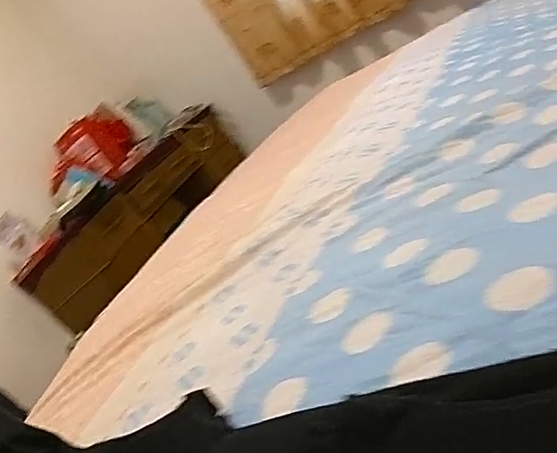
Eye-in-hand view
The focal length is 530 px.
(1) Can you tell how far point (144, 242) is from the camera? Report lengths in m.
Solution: 2.120 meters
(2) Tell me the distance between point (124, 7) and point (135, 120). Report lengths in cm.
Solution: 64.0 centimeters
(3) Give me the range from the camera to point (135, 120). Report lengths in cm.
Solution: 271.8 centimeters
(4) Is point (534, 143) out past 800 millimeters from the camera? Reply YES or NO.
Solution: NO
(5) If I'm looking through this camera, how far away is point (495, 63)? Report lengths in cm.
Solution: 61.1 centimeters
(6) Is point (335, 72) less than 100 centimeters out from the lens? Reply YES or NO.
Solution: NO
